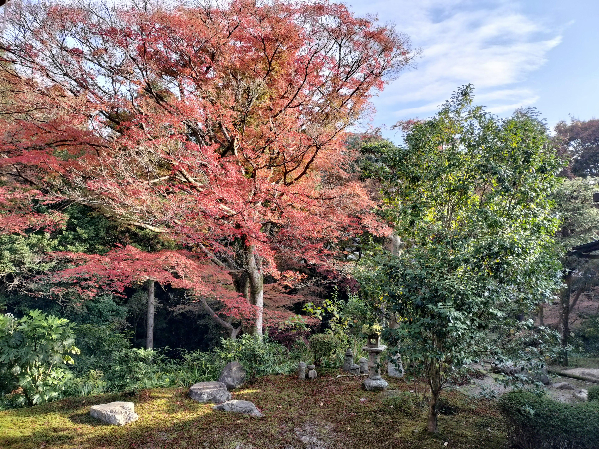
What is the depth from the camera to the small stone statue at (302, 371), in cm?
647.3
